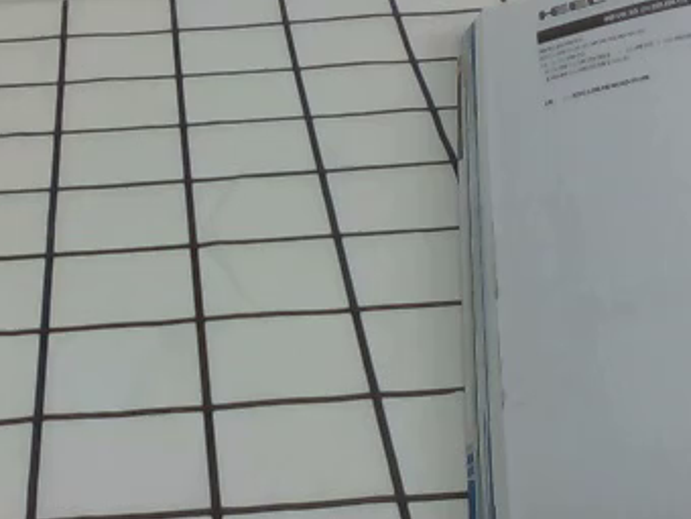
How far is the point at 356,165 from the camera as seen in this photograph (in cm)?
47.8

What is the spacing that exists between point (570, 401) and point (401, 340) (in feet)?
0.183

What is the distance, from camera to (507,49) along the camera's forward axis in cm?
53.1

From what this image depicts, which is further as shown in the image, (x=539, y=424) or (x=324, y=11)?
(x=324, y=11)

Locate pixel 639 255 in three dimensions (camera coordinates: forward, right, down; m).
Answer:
(0.410, 0.094, -0.001)

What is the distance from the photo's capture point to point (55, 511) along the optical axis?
0.332m

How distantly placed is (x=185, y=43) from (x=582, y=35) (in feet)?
0.558

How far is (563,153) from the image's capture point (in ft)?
1.526

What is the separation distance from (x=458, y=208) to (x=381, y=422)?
0.116 meters

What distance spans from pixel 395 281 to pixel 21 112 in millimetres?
185

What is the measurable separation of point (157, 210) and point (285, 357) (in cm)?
9.4

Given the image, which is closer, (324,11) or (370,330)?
(370,330)

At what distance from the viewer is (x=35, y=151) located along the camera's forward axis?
48.0 cm

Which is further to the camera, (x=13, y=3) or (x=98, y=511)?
(x=13, y=3)

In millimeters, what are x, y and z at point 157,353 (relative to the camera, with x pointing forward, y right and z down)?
(387, -60, 30)

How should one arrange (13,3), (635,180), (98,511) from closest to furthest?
(98,511) < (635,180) < (13,3)

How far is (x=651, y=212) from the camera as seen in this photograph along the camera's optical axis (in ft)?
1.385

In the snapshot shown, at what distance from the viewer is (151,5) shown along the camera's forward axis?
581 mm

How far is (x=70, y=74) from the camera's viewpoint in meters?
0.530

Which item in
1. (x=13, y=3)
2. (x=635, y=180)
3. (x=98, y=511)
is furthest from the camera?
(x=13, y=3)

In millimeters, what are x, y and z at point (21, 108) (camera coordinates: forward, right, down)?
(506, -135, -63)

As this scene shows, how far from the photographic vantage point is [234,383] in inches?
14.84

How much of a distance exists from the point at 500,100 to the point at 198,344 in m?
0.183
